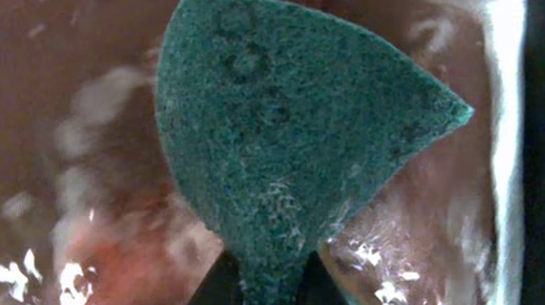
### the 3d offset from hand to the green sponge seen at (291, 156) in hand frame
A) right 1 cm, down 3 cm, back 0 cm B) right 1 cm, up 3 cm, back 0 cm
B) right 1 cm, up 3 cm, back 0 cm

